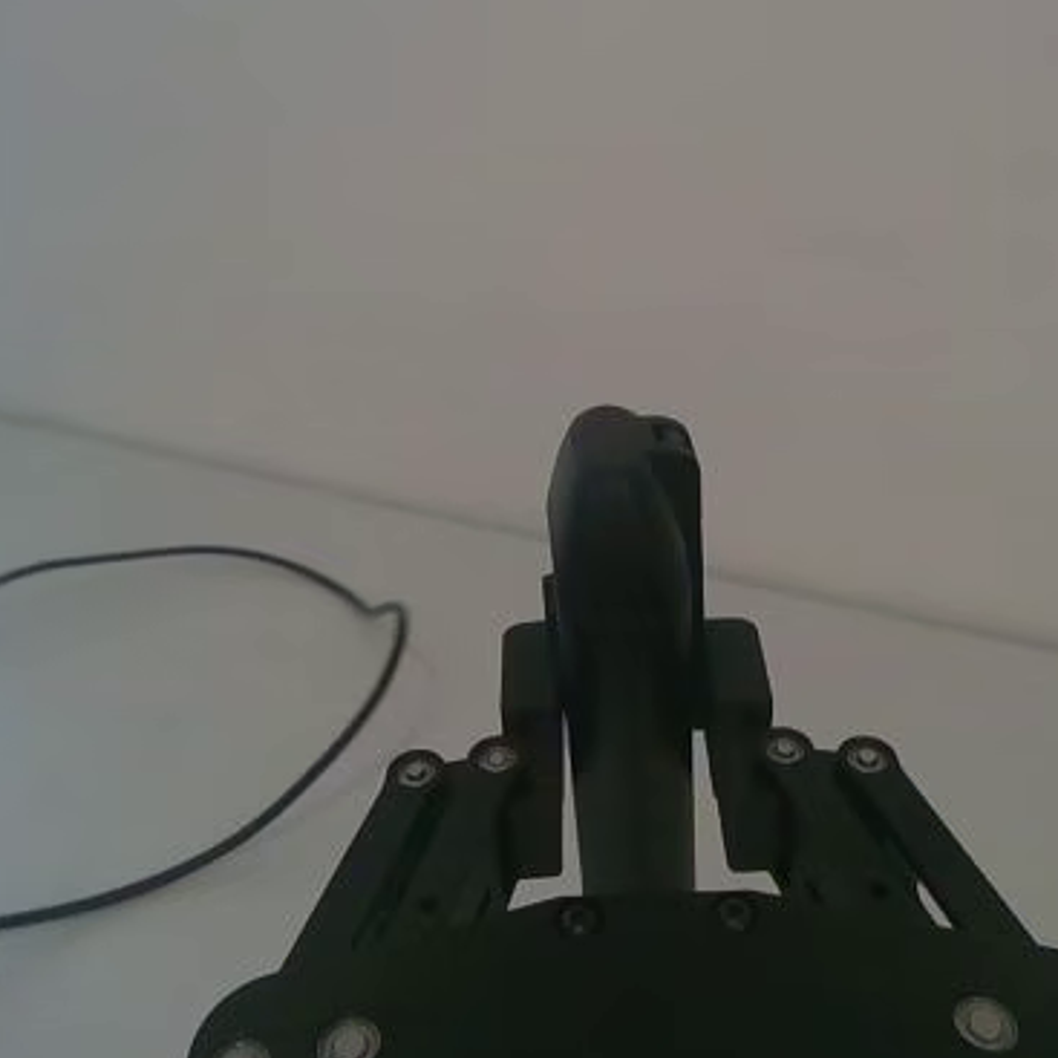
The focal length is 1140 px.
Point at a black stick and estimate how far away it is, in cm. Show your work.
Location: (621, 514)
Endpoints: (558, 651), (705, 647)
Size in pixels = √((705 - 558)² + (651 - 647)²) = 147 px
Actual size ≈ 2.1 cm
Distance = focal length × actual size / size in pixels = 1140 × 2.1 / 147 = 16.3 cm
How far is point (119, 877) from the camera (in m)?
0.405
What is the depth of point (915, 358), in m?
0.503
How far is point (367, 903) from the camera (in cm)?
12.5
